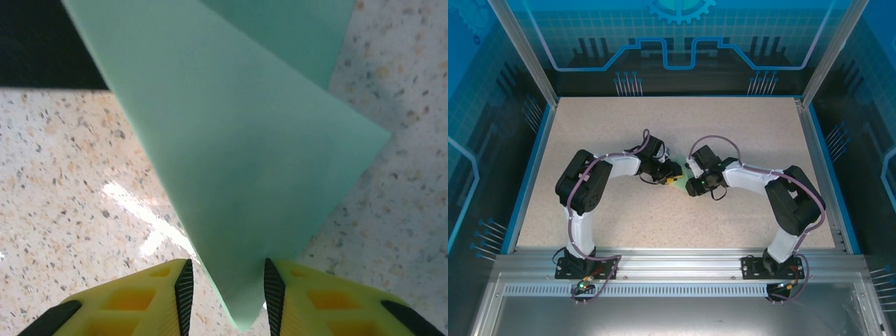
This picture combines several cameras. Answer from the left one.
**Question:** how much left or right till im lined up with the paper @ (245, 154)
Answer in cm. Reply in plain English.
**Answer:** About 0.6 centimetres to the right, I think.

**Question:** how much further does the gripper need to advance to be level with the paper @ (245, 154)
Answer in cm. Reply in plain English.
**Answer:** Close to 1.9 centimetres.

